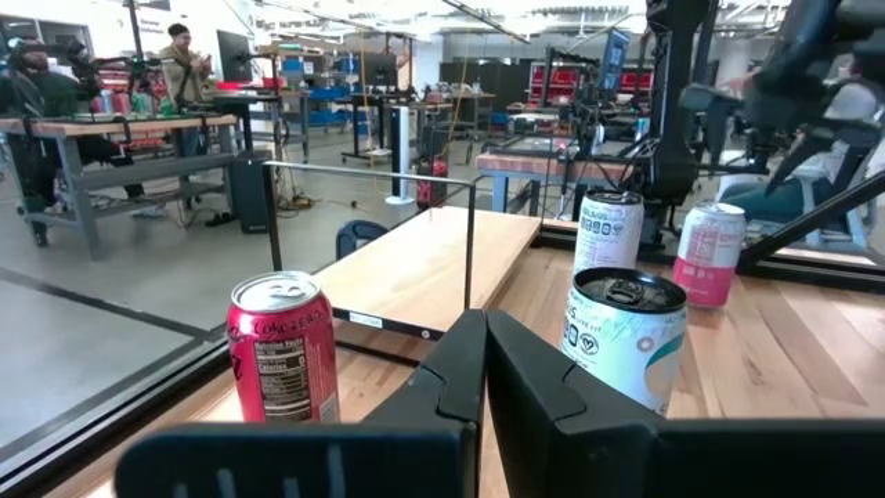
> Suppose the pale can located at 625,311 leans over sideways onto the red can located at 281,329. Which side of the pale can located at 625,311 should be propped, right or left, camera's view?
Left
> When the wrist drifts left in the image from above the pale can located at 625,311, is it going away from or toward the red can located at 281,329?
Toward
